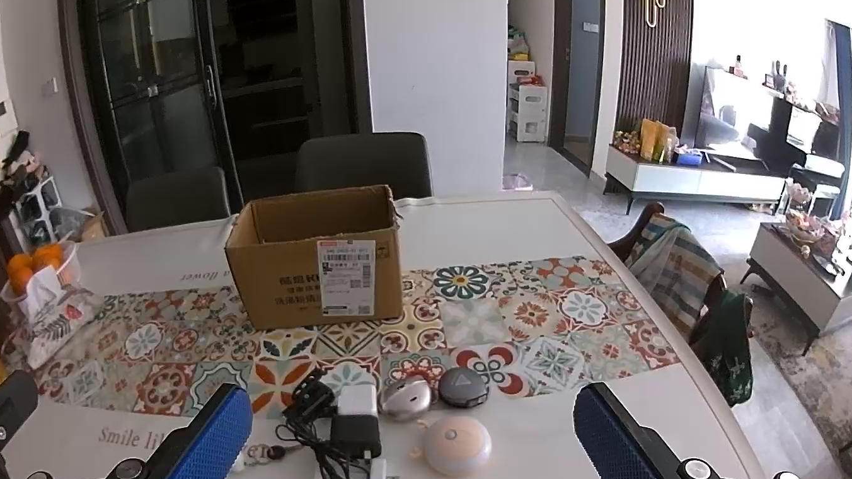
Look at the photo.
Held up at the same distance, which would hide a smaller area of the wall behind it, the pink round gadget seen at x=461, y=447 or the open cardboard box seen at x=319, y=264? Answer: The pink round gadget
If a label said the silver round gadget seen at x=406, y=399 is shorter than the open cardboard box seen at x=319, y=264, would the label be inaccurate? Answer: No
